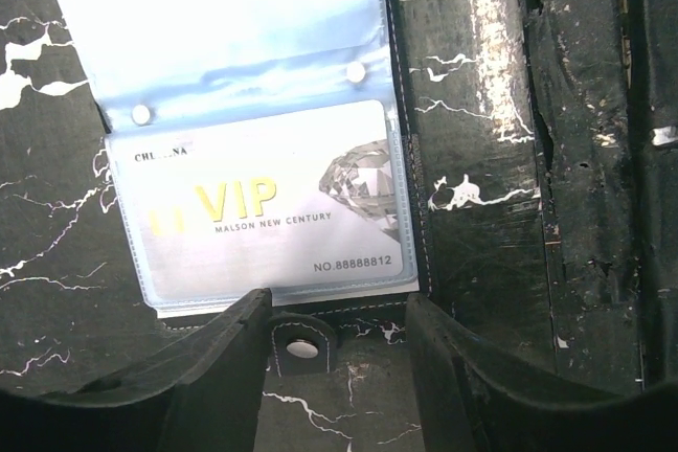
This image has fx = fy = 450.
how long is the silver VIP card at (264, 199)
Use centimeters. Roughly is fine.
around 9 centimeters
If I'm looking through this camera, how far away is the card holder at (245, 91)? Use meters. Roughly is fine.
around 0.14 meters
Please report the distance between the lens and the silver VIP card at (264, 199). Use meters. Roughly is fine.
around 0.14 meters
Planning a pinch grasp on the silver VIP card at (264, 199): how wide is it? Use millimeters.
around 60 millimeters
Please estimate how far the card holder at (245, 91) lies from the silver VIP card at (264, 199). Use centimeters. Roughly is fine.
around 3 centimeters
